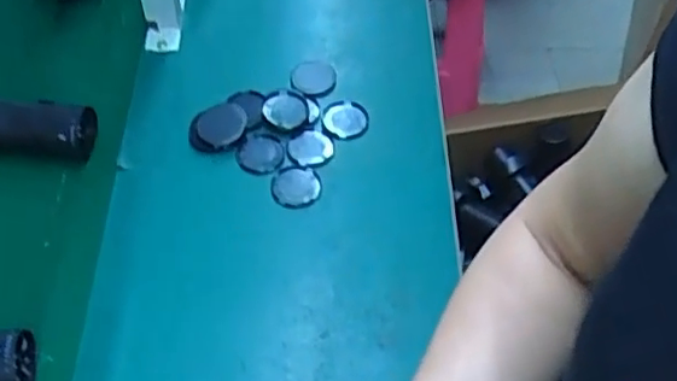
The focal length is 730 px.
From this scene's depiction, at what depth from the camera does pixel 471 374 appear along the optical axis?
1.376 feet

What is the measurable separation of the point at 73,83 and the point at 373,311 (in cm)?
58.0

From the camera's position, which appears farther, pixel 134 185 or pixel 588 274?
pixel 134 185

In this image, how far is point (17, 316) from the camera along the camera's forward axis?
4.744 feet

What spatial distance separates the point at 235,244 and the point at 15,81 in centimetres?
50.0

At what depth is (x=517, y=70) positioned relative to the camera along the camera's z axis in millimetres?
1936

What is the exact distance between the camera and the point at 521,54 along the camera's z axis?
1.912 m

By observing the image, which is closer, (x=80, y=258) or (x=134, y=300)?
(x=134, y=300)

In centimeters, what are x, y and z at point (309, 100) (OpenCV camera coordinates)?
(-3.2, -9.8, 79.9)

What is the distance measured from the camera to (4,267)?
1.361 meters

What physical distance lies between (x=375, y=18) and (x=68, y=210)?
701 millimetres

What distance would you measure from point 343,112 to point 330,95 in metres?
0.029

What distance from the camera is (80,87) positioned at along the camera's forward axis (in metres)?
1.000

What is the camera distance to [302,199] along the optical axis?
0.728 metres

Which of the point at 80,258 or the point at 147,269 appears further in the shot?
the point at 80,258

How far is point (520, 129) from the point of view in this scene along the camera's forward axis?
4.080 ft

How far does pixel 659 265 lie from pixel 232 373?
456mm

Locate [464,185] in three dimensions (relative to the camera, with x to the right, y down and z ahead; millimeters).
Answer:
(213, -9, 1261)

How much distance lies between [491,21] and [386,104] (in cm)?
102.9

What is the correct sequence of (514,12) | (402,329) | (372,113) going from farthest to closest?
1. (514,12)
2. (372,113)
3. (402,329)

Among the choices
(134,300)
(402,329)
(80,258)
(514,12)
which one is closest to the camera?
(402,329)

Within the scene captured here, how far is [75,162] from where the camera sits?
30.18 inches

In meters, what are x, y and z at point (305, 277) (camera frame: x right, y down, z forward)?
(-0.030, 0.081, 0.676)
